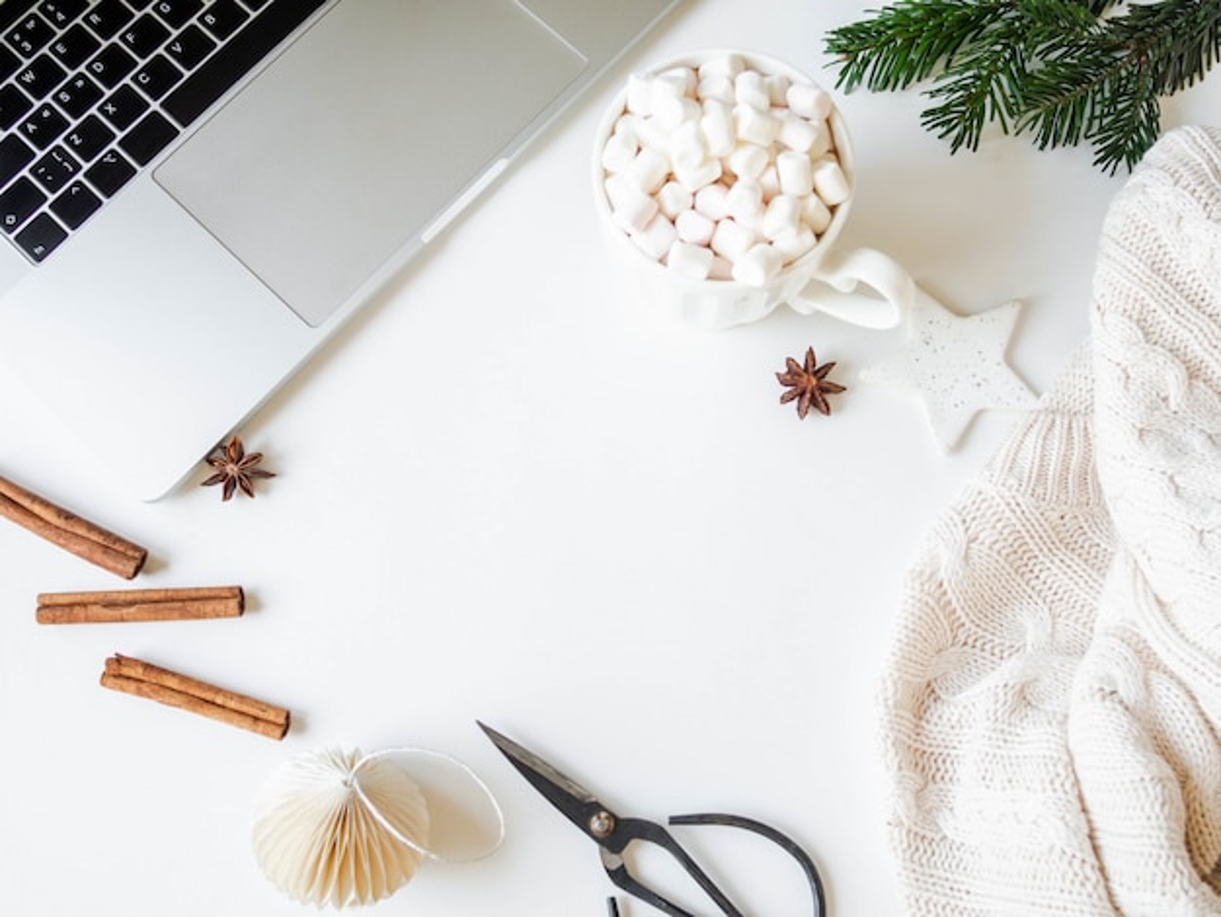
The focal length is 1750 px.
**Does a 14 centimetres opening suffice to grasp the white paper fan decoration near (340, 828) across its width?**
yes

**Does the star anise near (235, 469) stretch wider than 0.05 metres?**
no

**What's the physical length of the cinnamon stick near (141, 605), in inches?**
3.2 inches

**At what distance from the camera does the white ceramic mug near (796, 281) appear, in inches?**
25.5 inches

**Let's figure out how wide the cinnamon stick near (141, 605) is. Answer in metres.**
0.011 metres

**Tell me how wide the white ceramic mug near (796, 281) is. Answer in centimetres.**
9.8 centimetres

